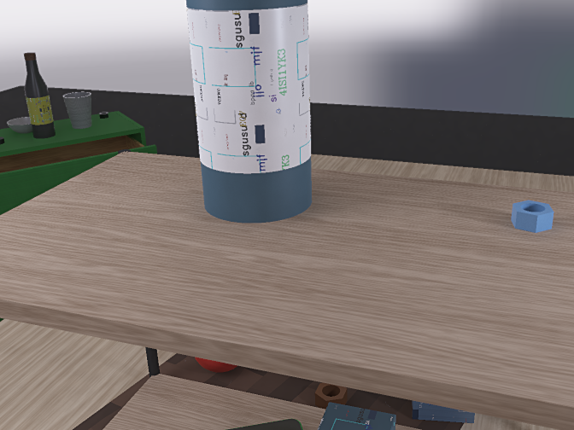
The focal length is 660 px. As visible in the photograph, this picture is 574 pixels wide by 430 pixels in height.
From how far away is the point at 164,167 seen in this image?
0.632 metres

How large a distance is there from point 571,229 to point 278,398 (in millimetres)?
412

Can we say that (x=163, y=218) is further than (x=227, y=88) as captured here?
Yes

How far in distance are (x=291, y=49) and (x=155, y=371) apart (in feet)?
1.533

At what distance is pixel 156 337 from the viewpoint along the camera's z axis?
374mm

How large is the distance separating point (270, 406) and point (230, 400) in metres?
0.047

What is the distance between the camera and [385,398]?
0.755 metres

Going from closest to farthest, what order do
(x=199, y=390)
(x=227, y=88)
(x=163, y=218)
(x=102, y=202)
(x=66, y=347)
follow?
(x=227, y=88), (x=163, y=218), (x=102, y=202), (x=199, y=390), (x=66, y=347)

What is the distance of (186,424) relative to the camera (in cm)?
70.6

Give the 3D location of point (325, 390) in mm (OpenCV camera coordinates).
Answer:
(43, 200, 753)

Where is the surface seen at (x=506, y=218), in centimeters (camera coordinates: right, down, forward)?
(16.4, 0.3, 49.4)

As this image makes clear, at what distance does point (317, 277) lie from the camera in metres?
0.420

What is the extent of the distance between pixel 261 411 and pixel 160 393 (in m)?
0.122

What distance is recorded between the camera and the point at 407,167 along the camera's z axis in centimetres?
148.5

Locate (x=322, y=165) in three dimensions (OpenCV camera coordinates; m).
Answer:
(0.081, -0.115, 1.521)

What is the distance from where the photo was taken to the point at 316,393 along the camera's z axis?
2.427 ft

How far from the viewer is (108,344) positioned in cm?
87.7

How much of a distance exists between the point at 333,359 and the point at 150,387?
48.0 cm

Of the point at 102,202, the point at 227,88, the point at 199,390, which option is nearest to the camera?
the point at 227,88

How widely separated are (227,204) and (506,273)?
8.19 inches

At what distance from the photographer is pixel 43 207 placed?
547 millimetres

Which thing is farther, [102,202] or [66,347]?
[66,347]
